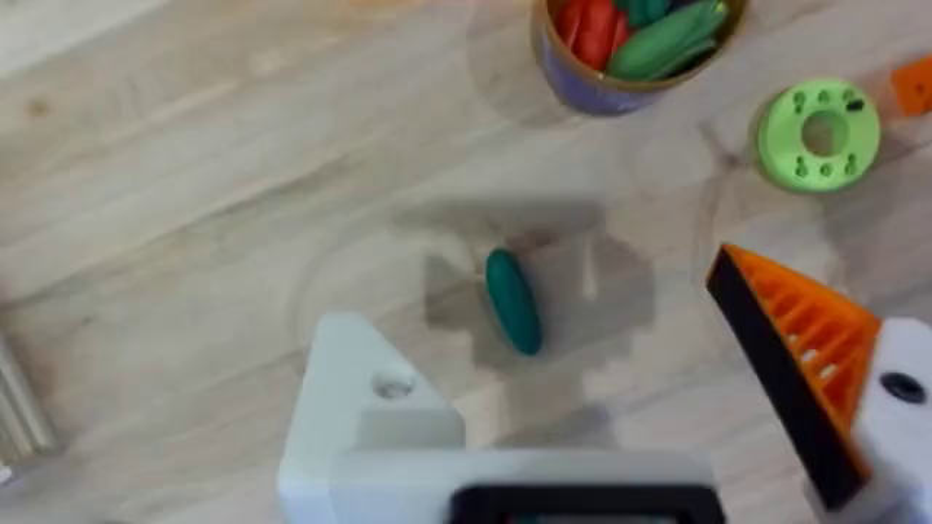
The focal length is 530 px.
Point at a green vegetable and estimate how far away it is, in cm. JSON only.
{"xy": [513, 300], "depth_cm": 44.2}
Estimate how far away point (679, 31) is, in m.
0.40
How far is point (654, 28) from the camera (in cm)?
40.3
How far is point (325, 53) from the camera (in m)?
0.49
